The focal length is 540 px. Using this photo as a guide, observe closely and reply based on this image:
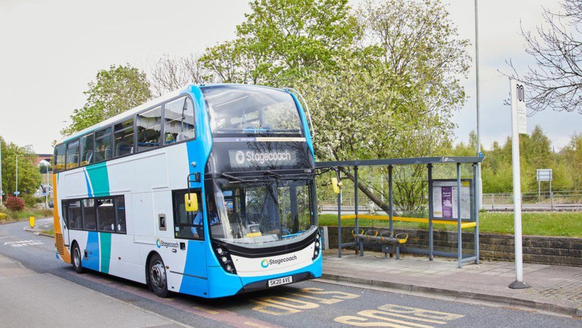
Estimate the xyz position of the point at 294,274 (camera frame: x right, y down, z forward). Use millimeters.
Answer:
(60, 2004, 9781)

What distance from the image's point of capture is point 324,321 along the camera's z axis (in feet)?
27.0

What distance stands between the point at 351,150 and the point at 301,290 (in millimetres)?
7722

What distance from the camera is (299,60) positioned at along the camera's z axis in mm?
26984

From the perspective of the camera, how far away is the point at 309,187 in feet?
33.9

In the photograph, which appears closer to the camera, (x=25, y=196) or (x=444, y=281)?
(x=444, y=281)

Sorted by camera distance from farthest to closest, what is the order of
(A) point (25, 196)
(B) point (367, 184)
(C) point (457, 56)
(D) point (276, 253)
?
(A) point (25, 196)
(C) point (457, 56)
(B) point (367, 184)
(D) point (276, 253)

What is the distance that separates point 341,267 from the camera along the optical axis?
13141mm

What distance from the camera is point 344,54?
22844 mm

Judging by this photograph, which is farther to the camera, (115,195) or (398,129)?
(398,129)

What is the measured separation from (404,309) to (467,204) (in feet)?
15.7

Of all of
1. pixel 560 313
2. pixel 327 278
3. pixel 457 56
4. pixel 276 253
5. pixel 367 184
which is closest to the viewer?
pixel 560 313

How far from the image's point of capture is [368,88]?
18.3 metres

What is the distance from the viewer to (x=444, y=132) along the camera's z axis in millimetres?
20141

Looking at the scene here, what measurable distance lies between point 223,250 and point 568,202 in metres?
30.8

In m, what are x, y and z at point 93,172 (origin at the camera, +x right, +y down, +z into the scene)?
(-5.22, 0.22, 14.22)

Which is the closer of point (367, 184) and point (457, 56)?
point (367, 184)

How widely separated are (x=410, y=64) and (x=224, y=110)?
16.0 metres

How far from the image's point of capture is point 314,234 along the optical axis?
33.6 ft

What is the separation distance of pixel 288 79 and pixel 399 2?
234 inches

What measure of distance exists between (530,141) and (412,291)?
5613 cm

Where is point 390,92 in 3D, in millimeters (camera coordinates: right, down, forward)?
(3336, -2404, 18094)

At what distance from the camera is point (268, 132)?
1005 cm
